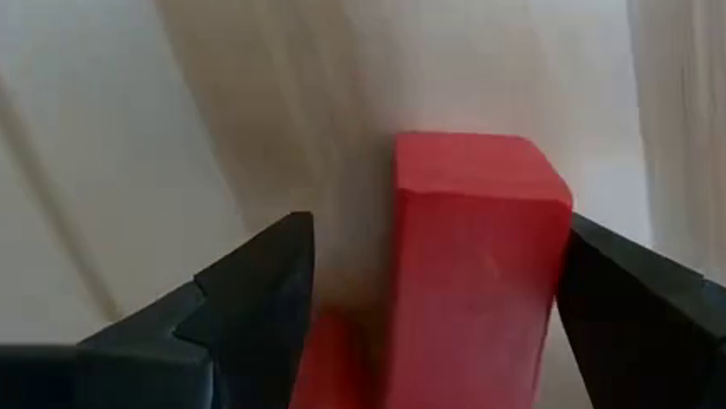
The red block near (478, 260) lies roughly 0.8in from the fingertips.
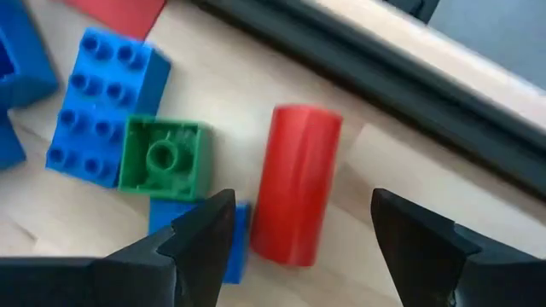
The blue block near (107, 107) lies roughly 3.6in from the fingertips.
